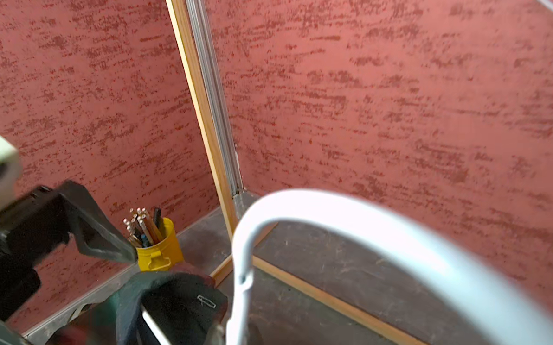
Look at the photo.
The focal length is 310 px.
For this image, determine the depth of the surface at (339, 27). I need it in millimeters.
534 millimeters
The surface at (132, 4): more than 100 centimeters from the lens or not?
nope
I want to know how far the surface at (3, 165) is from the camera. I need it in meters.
0.172 meters
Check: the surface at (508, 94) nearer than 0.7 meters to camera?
yep
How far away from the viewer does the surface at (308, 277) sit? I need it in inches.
24.4 inches
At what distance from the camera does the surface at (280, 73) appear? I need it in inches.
26.2 inches
